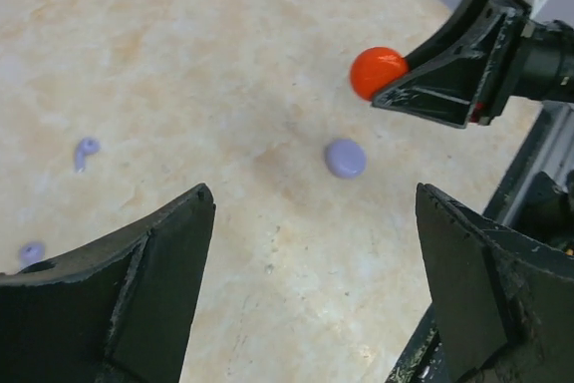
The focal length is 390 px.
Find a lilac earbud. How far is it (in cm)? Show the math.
Pixel: (90, 146)
Edge pixels: (74, 165), (94, 139)
Apparent size = sqrt((94 - 74)**2 + (165 - 139)**2) = 33 px
Real size ~ 3.0 cm
Depth = focal length * real size / apparent size = 390 * 3.0 / 33 = 35.5 cm
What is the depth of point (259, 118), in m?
0.465
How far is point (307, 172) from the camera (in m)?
0.460
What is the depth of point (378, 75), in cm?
31.4
